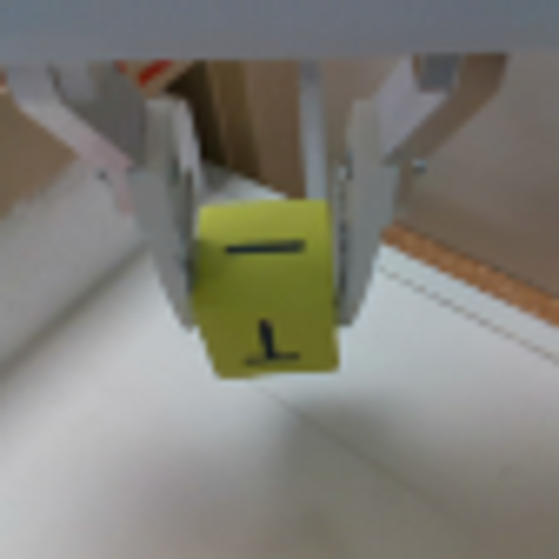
- How far into the scene is point (x=236, y=189), counting from the camera (metres)?
= 0.336
- Given point (x=196, y=89) and the yellow block, return the one closer to the camera.
= yellow block
- From where this photo was taken, how far away is point (x=282, y=302) (metres)?
= 0.210
